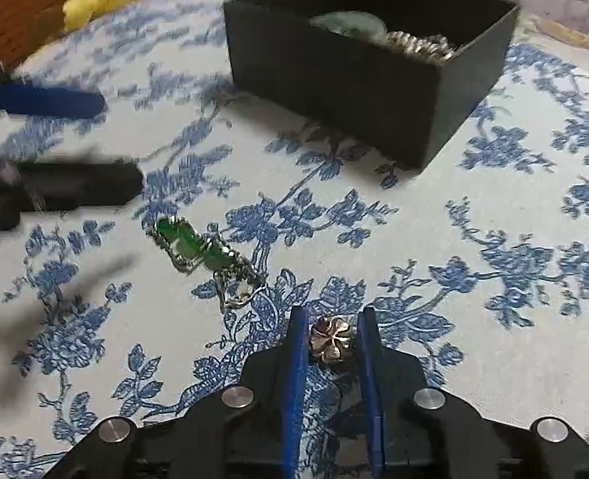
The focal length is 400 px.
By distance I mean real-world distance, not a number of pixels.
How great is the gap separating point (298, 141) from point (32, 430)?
6.96 inches

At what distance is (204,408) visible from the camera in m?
0.08

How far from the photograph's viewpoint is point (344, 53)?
15.8 centimetres

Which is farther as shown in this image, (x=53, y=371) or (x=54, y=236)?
(x=54, y=236)

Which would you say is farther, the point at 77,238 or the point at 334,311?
the point at 77,238

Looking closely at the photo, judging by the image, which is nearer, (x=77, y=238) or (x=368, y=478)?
(x=368, y=478)

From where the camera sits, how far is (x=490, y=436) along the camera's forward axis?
0.06 meters

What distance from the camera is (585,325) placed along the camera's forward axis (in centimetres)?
12.2

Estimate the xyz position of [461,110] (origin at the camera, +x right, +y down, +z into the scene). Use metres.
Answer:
(0.083, -0.065, 0.182)

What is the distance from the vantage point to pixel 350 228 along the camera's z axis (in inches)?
6.33

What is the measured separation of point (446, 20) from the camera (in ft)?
0.74

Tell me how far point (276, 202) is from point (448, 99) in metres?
0.09

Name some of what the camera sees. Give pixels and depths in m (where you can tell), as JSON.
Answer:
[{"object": "green bracelet", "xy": [205, 248]}, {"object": "small flower-shaped brooch", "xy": [330, 340], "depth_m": 0.127}]

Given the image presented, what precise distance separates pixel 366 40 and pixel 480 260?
0.10m

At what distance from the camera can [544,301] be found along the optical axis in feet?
0.43

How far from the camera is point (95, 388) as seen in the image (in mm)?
124

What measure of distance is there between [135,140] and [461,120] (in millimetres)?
177

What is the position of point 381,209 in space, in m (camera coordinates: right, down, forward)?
(0.036, -0.012, 0.165)
